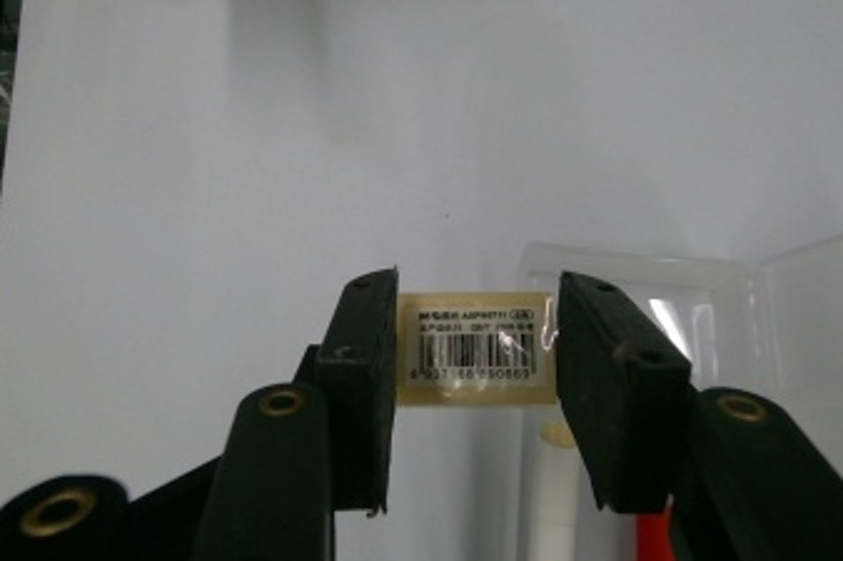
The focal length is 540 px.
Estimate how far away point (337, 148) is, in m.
0.21
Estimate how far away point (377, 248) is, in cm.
19.3
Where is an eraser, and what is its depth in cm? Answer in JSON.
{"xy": [475, 350], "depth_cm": 8.8}
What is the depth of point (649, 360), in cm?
7.0
